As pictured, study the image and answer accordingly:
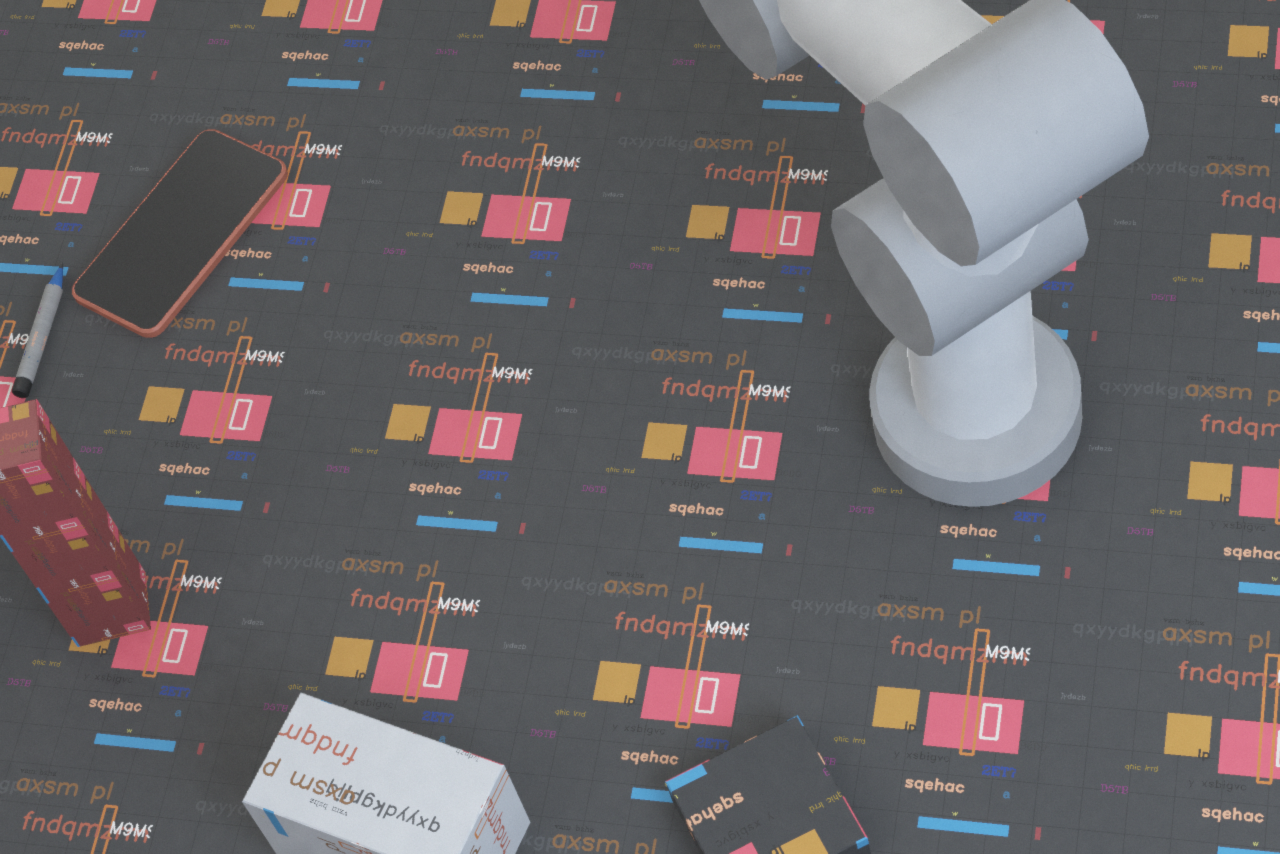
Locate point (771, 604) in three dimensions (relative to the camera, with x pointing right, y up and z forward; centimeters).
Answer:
(7.3, -9.8, 158.7)

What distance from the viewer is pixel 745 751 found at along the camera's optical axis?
1.514 metres

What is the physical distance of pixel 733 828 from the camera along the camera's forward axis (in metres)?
1.493

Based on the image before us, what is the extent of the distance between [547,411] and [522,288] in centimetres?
9.0

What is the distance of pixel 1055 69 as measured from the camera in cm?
129.4

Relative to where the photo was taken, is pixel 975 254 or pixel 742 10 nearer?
pixel 975 254

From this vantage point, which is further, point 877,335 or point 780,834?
point 877,335

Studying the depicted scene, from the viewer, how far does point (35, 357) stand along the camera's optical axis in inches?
68.60

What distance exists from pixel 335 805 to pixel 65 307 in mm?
442

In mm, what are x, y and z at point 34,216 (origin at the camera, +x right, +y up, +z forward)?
(-382, 133, 1811)

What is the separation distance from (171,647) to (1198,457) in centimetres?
58.8

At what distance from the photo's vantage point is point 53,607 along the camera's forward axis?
1600 millimetres

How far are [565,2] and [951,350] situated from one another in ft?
1.493

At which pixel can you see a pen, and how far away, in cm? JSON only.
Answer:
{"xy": [38, 336], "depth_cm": 174.9}

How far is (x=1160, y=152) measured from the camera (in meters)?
1.705

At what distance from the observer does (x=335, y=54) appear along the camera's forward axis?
184.3 centimetres

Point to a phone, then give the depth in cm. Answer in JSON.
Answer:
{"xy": [179, 233], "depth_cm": 177.6}

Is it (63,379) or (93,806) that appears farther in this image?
(63,379)

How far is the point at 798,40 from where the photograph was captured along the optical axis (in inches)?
58.36
